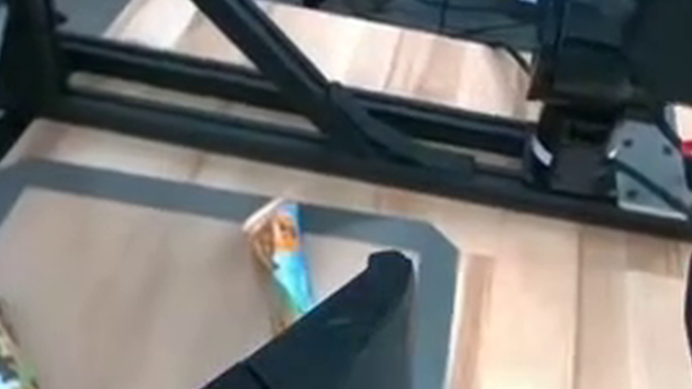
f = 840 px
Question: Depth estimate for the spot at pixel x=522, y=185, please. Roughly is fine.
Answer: I'd say 56cm.

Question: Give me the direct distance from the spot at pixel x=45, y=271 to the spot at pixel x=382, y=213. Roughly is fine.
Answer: About 20cm apart.

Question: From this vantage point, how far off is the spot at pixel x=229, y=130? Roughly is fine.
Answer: It's about 59cm away.

